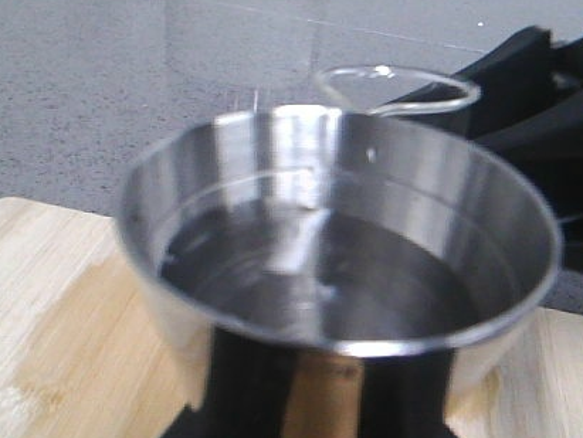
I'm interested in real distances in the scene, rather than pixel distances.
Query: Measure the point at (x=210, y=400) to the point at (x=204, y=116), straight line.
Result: ~38.9 cm
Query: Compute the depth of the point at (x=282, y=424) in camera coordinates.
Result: ~6.8 cm
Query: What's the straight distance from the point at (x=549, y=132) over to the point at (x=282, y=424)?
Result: ~13.7 cm
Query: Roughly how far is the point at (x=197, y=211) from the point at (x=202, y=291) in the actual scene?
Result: ~1.1 cm
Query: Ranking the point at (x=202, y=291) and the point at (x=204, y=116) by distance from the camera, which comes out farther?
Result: the point at (x=204, y=116)
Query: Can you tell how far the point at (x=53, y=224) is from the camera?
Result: ~29.4 cm
